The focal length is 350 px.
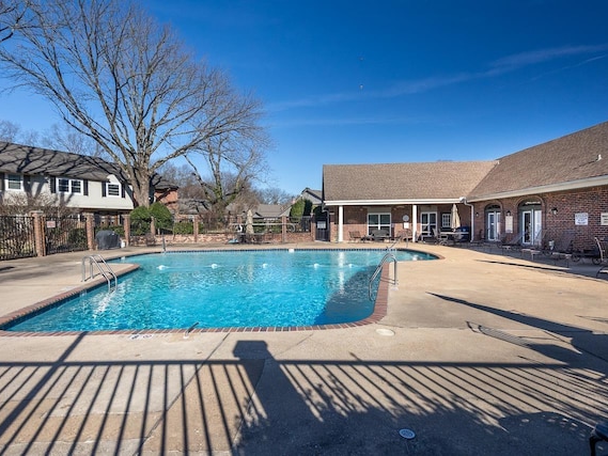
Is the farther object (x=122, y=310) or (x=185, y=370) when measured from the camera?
(x=122, y=310)

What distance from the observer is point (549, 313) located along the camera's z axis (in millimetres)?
5750

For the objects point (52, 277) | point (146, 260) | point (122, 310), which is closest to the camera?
point (122, 310)

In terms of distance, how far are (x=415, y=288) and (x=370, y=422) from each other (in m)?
5.42

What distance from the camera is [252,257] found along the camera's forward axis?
17277mm

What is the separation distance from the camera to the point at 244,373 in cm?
362

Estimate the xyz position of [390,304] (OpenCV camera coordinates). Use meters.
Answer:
(1.59, 1.41, 6.36)

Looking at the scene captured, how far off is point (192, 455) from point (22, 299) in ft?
23.1

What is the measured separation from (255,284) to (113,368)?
7377 millimetres

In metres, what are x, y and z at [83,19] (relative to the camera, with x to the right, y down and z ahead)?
(-13.37, -12.65, 21.16)

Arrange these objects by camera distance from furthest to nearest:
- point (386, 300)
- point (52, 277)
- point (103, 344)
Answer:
point (52, 277) → point (386, 300) → point (103, 344)

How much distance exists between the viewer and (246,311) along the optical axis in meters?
8.41

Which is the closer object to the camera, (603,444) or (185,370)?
(603,444)

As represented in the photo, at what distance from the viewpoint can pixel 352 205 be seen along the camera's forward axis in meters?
24.1

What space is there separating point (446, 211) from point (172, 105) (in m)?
21.5

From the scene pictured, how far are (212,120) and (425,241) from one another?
1837cm

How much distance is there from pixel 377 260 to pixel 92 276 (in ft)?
36.6

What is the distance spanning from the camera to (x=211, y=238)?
24656 mm

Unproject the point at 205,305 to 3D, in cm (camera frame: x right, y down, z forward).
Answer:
(-250, 199, 885)

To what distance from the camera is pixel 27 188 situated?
80.4 feet

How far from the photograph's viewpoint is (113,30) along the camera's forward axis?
21.8 m

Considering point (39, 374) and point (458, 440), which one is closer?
point (458, 440)

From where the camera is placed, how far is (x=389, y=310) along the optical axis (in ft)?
19.6
